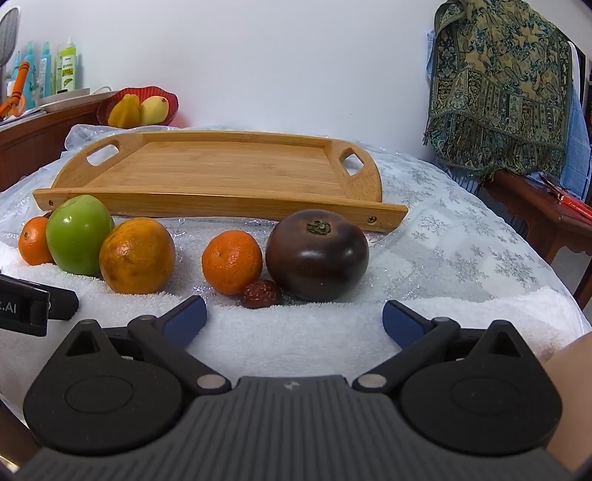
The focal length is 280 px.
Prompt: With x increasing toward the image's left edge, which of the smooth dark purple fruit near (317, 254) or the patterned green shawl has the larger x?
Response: the smooth dark purple fruit

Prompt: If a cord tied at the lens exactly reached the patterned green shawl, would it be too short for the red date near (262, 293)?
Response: no

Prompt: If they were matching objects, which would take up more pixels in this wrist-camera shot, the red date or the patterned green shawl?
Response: the red date

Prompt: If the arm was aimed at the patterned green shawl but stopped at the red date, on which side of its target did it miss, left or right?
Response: left

